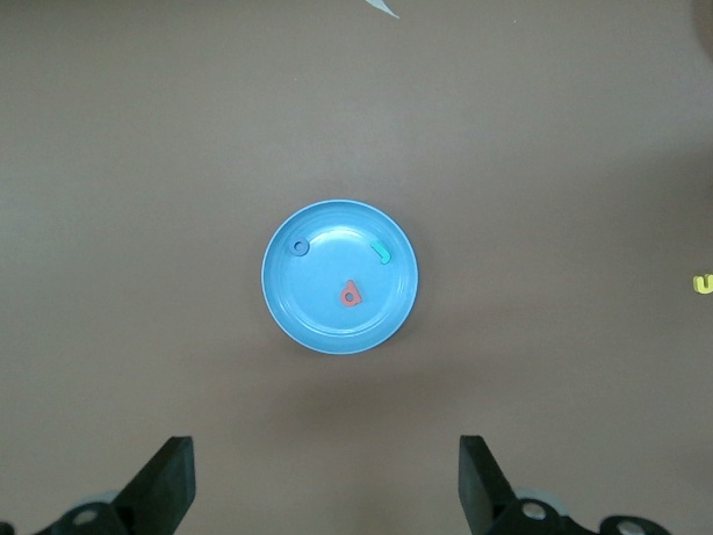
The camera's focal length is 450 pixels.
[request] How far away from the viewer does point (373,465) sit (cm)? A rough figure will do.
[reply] Roughly 62 cm.
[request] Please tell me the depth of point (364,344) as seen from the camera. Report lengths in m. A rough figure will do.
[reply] Roughly 0.58 m.
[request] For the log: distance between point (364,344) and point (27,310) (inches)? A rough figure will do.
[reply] Roughly 18 in.
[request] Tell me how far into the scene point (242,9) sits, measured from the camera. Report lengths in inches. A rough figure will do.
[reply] Roughly 22 in.
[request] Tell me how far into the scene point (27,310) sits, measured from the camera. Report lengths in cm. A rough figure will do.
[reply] Roughly 60 cm.
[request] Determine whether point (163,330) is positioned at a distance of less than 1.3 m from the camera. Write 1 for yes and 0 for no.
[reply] 1
